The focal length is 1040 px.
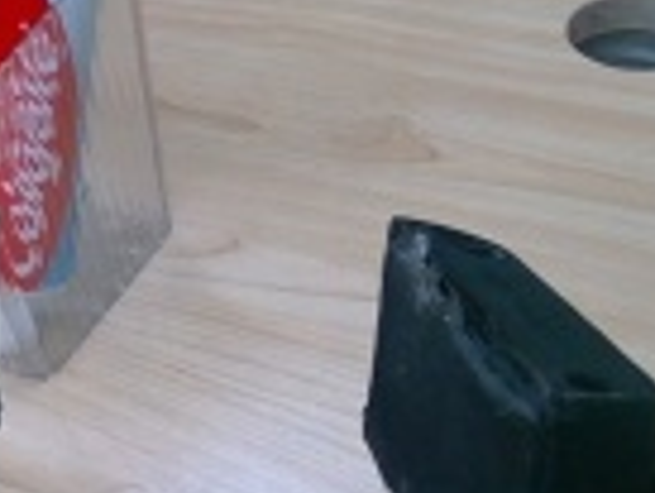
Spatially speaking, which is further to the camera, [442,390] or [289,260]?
[289,260]

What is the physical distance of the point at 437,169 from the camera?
0.37 metres

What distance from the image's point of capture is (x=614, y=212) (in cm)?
35.1

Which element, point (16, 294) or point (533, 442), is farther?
point (16, 294)

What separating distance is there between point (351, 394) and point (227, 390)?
0.04 meters

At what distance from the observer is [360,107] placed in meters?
0.40

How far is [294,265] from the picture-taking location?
0.34 m

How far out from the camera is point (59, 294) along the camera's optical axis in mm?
306

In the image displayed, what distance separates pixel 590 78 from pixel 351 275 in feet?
0.41

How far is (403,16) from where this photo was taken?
17.17 inches

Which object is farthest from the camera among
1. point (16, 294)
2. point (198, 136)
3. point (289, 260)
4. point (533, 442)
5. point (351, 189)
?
point (198, 136)

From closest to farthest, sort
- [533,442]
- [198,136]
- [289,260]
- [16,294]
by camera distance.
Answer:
[533,442] < [16,294] < [289,260] < [198,136]

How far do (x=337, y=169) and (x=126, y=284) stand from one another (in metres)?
0.09

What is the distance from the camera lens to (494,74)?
1.329ft

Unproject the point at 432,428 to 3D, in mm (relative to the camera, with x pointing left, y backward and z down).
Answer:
(-9, -93, 16)

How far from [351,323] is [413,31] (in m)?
0.15

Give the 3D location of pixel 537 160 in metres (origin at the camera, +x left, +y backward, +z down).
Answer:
(-0.068, -0.371, -0.029)

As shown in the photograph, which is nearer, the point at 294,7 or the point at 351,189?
the point at 351,189

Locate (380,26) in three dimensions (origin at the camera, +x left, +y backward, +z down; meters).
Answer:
(-0.019, -0.432, -0.088)

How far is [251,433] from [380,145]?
5.01 inches

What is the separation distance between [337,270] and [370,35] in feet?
0.42

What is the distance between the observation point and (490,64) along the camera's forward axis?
41.0 centimetres

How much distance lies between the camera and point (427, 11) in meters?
0.44
